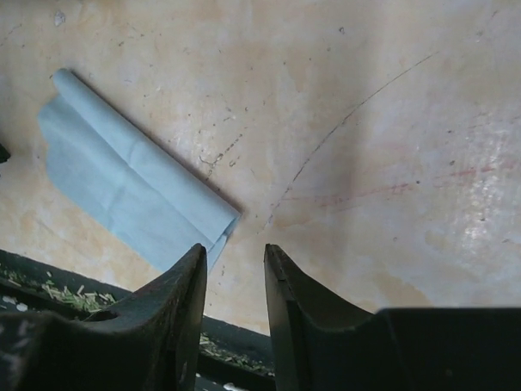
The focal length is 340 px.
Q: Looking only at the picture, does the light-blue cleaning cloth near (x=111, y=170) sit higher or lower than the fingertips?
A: higher
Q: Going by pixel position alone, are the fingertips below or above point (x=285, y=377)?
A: above
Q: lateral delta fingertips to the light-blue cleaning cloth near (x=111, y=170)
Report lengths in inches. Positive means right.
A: -3.1
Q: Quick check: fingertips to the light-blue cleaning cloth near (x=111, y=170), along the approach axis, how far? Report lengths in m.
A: 0.067
